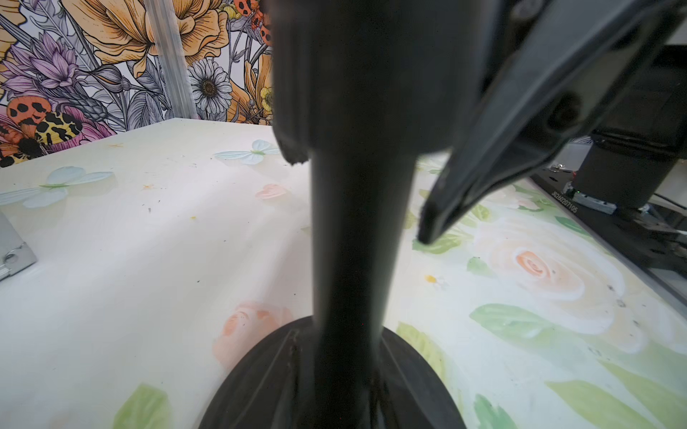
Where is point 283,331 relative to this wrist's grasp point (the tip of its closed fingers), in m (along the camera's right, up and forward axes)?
(-0.031, -0.016, 0.042)

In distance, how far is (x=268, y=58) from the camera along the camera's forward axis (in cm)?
56.1

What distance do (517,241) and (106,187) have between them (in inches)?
17.93

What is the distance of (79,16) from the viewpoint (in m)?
0.42

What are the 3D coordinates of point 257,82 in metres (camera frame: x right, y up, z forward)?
(-0.193, 0.288, 0.590)

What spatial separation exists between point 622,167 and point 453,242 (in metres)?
0.19

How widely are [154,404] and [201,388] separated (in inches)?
0.78

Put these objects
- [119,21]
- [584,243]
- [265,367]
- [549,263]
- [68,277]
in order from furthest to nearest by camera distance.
[119,21], [584,243], [549,263], [68,277], [265,367]

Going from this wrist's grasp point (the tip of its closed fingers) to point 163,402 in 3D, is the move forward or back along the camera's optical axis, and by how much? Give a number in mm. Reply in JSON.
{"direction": "forward", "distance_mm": 19}

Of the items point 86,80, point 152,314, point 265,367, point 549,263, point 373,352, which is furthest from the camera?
point 86,80

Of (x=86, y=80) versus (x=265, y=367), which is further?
(x=86, y=80)

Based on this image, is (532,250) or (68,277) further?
(532,250)

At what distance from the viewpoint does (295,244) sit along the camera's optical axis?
0.705 ft

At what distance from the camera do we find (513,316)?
0.16 m

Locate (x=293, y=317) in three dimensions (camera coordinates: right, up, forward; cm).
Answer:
(-2.7, -6.6, 15.4)

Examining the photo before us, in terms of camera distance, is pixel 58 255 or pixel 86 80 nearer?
pixel 58 255

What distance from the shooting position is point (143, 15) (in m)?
0.53

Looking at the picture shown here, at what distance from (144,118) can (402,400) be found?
2.338 feet

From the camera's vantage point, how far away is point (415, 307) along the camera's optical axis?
163 millimetres

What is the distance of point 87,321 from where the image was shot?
147mm

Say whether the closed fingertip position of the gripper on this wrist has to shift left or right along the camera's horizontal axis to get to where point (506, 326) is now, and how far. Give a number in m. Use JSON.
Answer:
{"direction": "right", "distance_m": 0.109}

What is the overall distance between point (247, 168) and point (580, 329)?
14.53 inches

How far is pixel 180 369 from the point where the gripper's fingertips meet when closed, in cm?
9.3

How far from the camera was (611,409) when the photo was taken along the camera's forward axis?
0.12 meters

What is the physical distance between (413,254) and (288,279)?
0.11m

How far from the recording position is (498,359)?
0.449 ft

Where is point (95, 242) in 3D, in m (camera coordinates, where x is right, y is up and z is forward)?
(-0.207, -0.029, 0.207)
